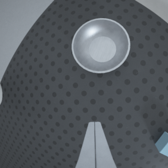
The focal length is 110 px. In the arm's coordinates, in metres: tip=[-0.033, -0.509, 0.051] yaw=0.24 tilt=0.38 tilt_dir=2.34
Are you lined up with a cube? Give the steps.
Cube: at (167, 144)
Going straight down, the gripper lands at: (104, 105)
Gap right in the image ≈ 0.124 m
Gap up in the image ≈ -0.074 m
Image right, in the arm's axes = (cos(yaw), sin(yaw)) = (cos(0.24), sin(0.24)) = (0.971, 0.238)
Image up, in the arm's axes = (-sin(yaw), cos(yaw)) = (-0.238, 0.971)
Move = gap right × image right + gap up × image up = 0.124 × (0.971, 0.238) + (-0.074) × (-0.238, 0.971) = (0.138, -0.042) m
New position = tip + move = (-0.033, -0.509) + (0.138, -0.042) = (0.105, -0.551) m
Length of the move = √(0.138² + (-0.042)²) = 0.144 m
Lined up (within 0.02 m)? 0.144 ≥ 0.02, so no
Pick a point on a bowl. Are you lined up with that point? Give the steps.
Bowl: at (100, 45)
Going straight down, the gripper lands at: (104, 105)
Gap right in the image ≈ -0.003 m
Gap up in the image ≈ 0.116 m
Image right, in the arm's axes = (cos(yaw), sin(yaw)) = (cos(0.24), sin(0.24)) = (0.971, 0.238)
Image up, in the arm's axes = (-sin(yaw), cos(yaw)) = (-0.238, 0.971)
Move = gap right × image right + gap up × image up = -0.003 × (0.971, 0.238) + 0.116 × (-0.238, 0.971) = (-0.031, 0.112) m
New position = tip + move = (-0.033, -0.509) + (-0.031, 0.112) = (-0.064, -0.397) m
Length of the move = √((-0.031)² + 0.112²) = 0.116 m
Lined up (within 0.02 m)? 0.116 ≥ 0.02, so no
